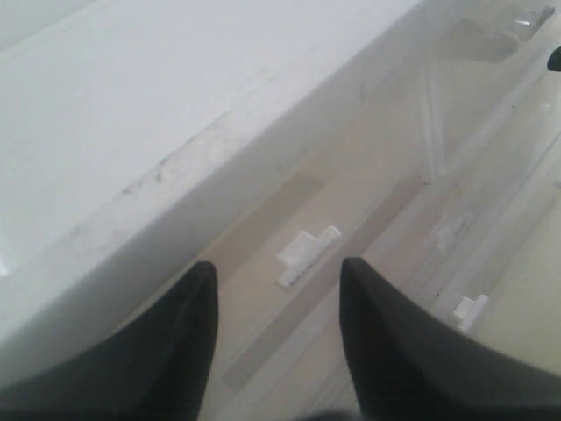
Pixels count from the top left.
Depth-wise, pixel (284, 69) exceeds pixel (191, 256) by 2.3cm.
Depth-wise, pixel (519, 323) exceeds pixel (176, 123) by 13.5cm.
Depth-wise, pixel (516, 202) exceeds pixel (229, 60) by 13.4cm.
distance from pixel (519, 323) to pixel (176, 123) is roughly 26.5cm
